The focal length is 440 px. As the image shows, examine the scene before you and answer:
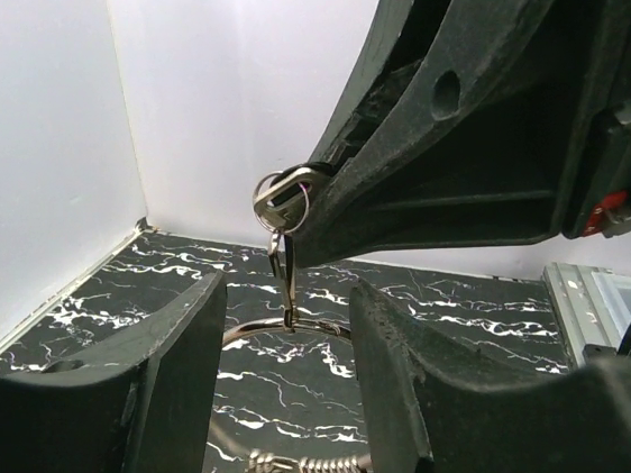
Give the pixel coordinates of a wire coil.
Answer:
(332, 472)

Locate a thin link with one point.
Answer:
[290,287]

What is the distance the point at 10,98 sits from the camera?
57.2 centimetres

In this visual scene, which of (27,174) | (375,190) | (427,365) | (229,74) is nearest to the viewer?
(427,365)

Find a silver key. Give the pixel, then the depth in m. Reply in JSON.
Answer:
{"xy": [276, 200], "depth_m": 0.128}

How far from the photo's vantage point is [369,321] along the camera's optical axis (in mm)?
111

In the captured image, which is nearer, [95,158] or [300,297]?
[300,297]

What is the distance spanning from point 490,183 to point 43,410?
10.6cm

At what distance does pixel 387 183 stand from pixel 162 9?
704mm

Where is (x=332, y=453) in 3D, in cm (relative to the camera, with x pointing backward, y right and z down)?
(-44.2, 1.7, 21.7)

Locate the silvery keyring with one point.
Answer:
(259, 327)

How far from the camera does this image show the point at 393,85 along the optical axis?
111 mm

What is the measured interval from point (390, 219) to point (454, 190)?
22 millimetres

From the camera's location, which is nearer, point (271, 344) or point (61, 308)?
point (271, 344)

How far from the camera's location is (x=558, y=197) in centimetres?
11.0

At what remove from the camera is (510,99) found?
0.330ft

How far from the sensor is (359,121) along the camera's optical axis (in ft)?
0.38

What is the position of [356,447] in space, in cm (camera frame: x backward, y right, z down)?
(-44.7, 4.1, 21.3)

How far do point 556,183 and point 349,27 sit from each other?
22.84 inches

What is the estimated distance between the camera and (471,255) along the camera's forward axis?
0.74m

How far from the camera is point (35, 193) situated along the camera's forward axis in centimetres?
63.2
